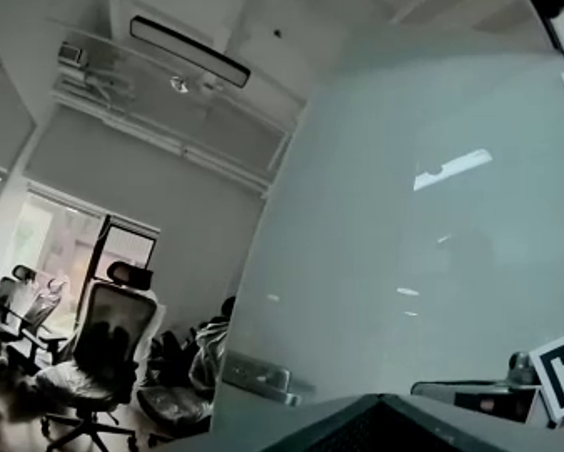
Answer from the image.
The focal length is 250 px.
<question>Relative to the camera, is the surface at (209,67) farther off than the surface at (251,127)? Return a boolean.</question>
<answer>False</answer>
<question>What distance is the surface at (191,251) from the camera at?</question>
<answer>Roughly 10.7 ft.</answer>
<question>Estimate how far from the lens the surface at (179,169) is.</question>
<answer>Roughly 10.8 ft.</answer>
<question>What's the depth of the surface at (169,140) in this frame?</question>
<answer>Estimated at 10.5 ft.</answer>
